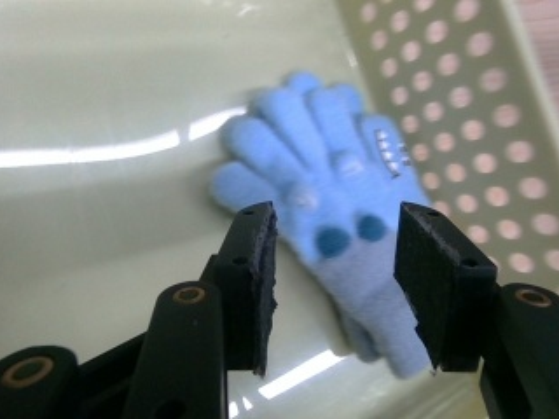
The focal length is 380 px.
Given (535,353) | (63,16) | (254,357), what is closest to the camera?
(535,353)

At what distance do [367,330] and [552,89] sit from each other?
24.4cm

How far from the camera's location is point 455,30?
0.150 metres

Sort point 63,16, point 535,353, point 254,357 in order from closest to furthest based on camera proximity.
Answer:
point 535,353 < point 254,357 < point 63,16

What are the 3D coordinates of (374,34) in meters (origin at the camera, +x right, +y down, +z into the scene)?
(0.048, -0.089, 0.188)

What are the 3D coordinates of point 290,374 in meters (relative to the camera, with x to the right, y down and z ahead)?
(0.005, 0.074, 0.169)

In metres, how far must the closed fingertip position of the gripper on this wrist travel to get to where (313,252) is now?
0.049

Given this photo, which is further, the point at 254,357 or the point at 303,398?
the point at 303,398

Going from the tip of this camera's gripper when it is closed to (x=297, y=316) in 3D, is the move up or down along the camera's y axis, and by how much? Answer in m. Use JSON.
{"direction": "down", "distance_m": 0.042}

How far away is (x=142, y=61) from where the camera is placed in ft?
0.541

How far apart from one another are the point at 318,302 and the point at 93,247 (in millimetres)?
99

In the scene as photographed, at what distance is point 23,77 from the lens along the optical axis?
14.8cm

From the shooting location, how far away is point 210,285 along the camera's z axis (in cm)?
7.3

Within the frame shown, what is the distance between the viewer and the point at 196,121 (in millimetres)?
170

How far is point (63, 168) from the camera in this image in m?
0.148

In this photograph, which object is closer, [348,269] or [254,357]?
[254,357]

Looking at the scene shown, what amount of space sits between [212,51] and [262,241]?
123mm

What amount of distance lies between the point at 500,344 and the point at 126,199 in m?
0.137

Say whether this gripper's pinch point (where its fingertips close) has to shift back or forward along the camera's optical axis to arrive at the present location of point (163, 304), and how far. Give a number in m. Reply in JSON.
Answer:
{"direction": "back", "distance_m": 0.045}

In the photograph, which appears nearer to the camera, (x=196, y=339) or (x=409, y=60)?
(x=196, y=339)

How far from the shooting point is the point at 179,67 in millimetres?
170

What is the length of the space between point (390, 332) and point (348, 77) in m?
0.131

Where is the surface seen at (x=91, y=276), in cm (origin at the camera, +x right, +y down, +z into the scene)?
(-7.0, 2.5, 14.6)

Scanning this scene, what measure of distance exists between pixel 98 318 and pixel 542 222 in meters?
0.175

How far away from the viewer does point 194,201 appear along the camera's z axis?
165mm

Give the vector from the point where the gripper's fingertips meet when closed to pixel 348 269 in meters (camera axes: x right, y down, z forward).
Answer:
(0.012, 0.018, 0.048)

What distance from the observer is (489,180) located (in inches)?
6.15
